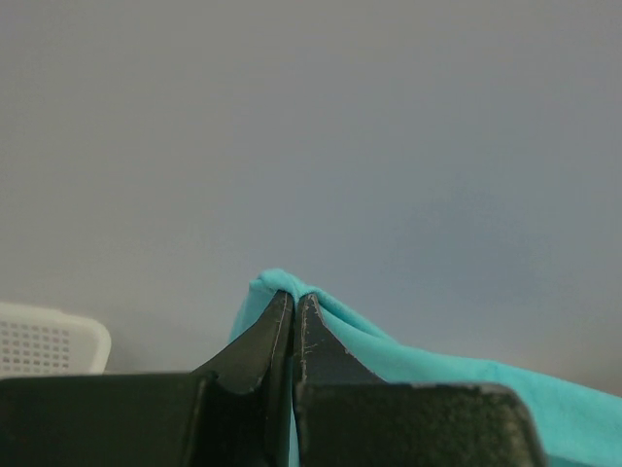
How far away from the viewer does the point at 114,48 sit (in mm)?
240

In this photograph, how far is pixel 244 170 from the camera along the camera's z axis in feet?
1.005

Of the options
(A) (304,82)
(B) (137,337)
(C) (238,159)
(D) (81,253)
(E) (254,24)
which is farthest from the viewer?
(B) (137,337)

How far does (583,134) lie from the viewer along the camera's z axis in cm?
31.2

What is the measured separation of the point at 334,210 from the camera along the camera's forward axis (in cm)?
34.2

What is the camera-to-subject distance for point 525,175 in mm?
333

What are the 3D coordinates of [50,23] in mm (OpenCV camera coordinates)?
(-163, -130, 229)

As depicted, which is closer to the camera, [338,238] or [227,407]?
[227,407]

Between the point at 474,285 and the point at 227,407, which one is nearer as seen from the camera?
the point at 227,407

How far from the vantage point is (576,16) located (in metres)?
0.250

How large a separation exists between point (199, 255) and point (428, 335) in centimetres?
31.5

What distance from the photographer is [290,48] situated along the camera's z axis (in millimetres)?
248

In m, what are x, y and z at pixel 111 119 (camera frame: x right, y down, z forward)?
(-0.148, -0.084, 0.269)

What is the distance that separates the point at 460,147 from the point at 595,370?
0.554 metres

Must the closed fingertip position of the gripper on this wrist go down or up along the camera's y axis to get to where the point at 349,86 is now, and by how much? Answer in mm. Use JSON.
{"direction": "up", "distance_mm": 131}

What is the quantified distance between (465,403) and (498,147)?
32.4 cm

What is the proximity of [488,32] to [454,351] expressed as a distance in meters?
0.425

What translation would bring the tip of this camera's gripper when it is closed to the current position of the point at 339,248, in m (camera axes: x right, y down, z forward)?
(0.030, -0.013, 0.228)

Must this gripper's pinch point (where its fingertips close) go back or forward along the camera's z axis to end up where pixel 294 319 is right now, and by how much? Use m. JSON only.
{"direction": "back", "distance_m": 0.036}

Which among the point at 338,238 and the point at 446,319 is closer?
the point at 338,238

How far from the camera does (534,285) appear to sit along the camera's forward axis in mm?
442

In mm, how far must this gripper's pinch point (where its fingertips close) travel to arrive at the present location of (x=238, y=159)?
181

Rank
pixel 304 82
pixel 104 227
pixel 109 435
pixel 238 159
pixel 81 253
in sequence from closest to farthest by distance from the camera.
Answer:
pixel 109 435 < pixel 304 82 < pixel 238 159 < pixel 104 227 < pixel 81 253

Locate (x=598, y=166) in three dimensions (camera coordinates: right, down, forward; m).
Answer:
(0.251, -0.062, 0.335)

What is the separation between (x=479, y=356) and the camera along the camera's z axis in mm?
558

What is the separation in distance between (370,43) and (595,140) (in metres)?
0.216

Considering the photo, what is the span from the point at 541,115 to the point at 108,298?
452 millimetres
